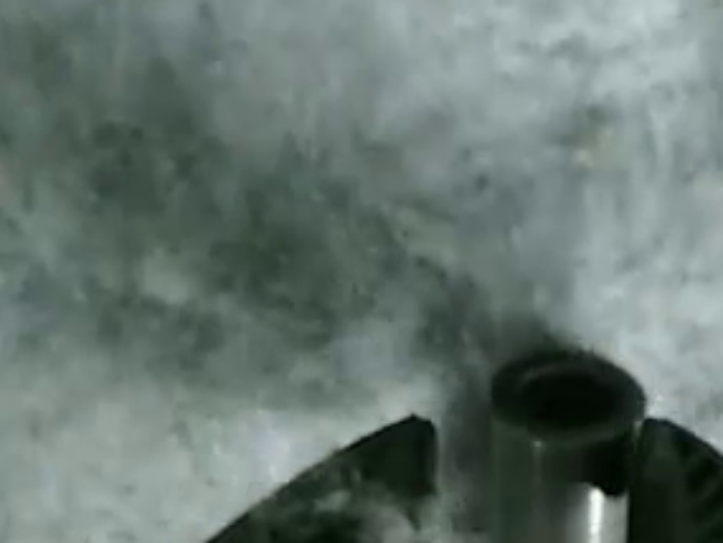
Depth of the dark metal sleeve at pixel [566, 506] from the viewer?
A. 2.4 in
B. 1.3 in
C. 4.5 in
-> C
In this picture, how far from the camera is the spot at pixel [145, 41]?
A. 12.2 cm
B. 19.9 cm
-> A
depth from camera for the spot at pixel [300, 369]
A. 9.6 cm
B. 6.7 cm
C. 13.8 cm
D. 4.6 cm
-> C
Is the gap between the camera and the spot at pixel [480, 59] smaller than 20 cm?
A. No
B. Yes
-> B
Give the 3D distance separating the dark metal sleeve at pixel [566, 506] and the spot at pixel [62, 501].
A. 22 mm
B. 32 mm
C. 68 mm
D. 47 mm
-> C
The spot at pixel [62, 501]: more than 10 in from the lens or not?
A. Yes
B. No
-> B
